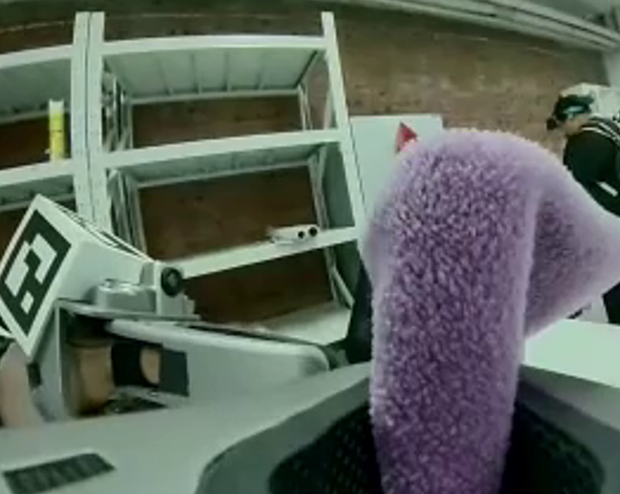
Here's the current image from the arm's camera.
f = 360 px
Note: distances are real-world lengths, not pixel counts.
The point at (467, 450) and the point at (365, 41) are 8.6 feet apart.
The point at (365, 41) lies at roughly 7.3 feet from the camera.
The depth at the cloth located at (453, 388) is 0.2 feet.
As the crow flies, the cloth located at (453, 388) to the point at (270, 98) is 7.2 feet.
From the lens, the point at (306, 242) is about 4.7 feet away.
